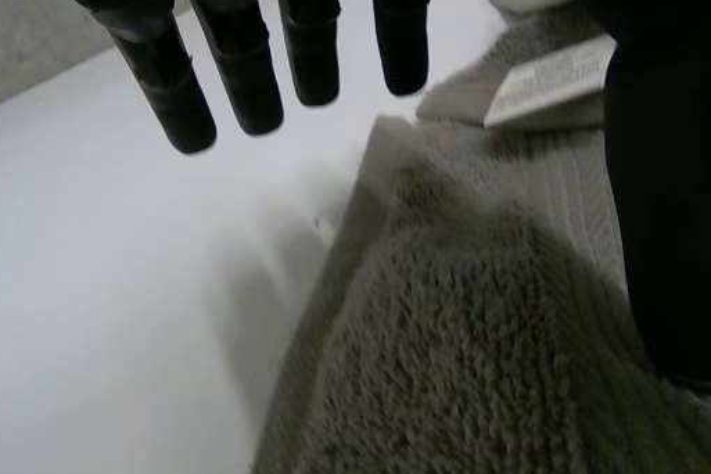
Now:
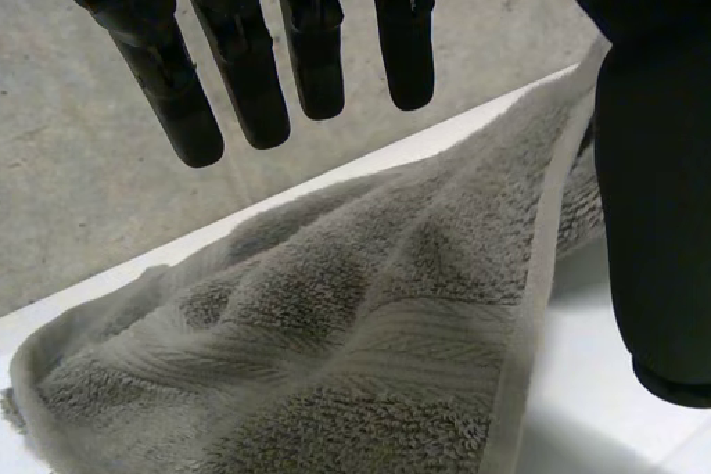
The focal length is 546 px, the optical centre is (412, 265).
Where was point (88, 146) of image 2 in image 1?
out of view
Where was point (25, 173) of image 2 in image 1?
out of view
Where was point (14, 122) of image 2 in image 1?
out of view
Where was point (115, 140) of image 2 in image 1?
out of view
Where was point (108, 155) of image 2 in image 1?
out of view
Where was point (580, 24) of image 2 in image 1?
out of view
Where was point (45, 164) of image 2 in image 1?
out of view
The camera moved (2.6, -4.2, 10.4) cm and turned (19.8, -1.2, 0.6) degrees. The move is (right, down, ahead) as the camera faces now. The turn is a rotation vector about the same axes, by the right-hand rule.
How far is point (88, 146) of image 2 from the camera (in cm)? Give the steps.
Same point in image 1: out of view, so can't triangulate
Depth by eye ≈ 51.6 cm
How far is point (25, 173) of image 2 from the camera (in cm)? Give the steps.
Same point in image 1: out of view, so can't triangulate
Depth by eye ≈ 49.7 cm
